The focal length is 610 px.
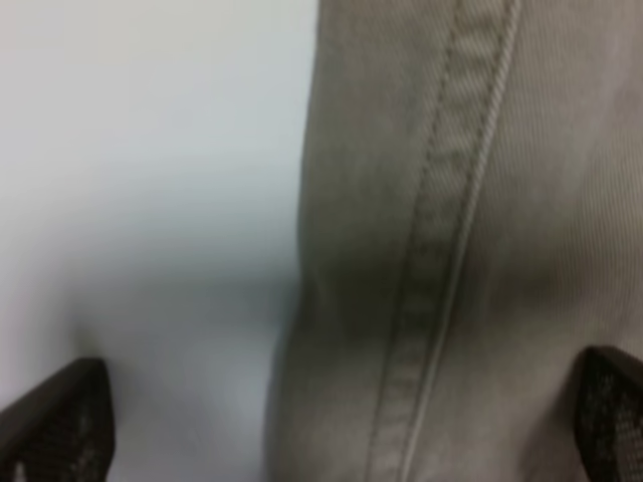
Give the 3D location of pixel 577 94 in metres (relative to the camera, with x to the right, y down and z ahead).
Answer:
(0.044, -0.025, 0.107)

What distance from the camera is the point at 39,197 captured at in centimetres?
10.8

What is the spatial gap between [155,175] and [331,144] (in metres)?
0.032

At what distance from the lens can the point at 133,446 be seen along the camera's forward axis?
0.135 meters

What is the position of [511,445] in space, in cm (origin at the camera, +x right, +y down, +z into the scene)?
(3.9, 4.2, 12.8)

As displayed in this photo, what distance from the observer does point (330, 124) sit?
0.106 meters

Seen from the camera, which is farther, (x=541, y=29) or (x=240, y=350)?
(x=240, y=350)

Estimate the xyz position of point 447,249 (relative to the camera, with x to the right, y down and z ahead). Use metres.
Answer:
(0.024, 0.001, 0.116)

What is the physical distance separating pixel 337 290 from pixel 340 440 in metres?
0.034

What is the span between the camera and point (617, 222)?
0.116 m

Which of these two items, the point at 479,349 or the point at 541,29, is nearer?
the point at 541,29

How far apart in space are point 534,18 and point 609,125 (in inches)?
0.98

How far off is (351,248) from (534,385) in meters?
0.047

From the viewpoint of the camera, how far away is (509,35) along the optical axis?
0.101 metres

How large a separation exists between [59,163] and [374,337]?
66mm

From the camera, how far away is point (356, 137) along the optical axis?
0.107 metres

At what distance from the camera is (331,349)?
0.404ft

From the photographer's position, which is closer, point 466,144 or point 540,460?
point 466,144

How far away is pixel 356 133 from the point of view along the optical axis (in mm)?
107

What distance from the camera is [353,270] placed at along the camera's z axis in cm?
11.7

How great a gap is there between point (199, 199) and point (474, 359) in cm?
6.3
